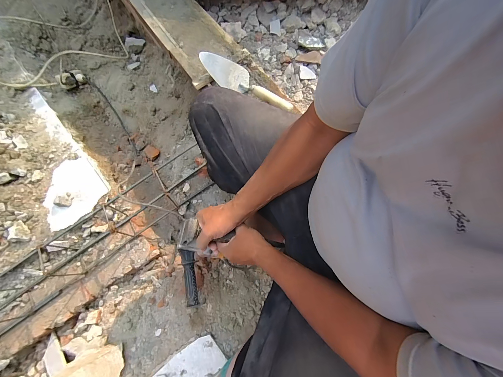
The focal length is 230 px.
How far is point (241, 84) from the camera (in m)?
0.676
